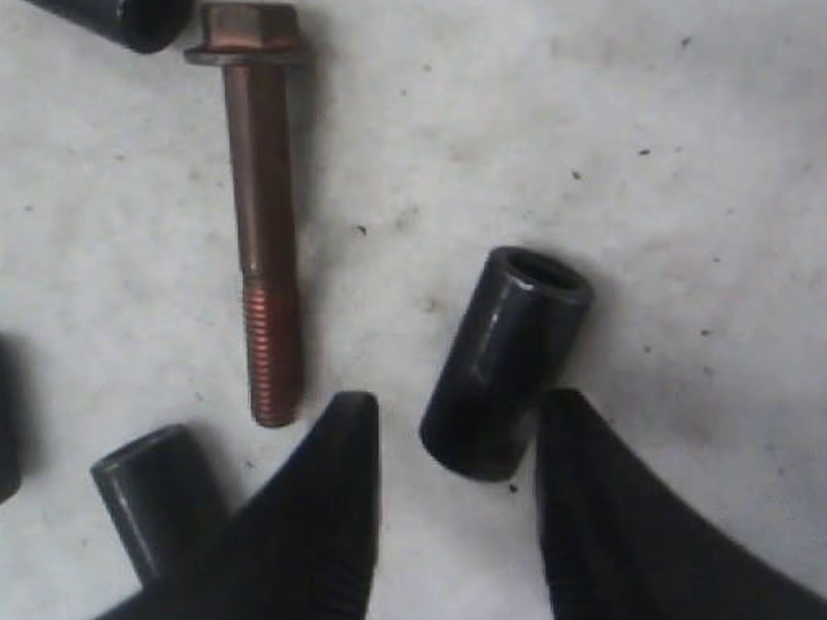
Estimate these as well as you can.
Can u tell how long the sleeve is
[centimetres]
3.7
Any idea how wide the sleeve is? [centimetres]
1.7
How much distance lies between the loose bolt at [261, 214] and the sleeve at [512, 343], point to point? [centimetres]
4.7
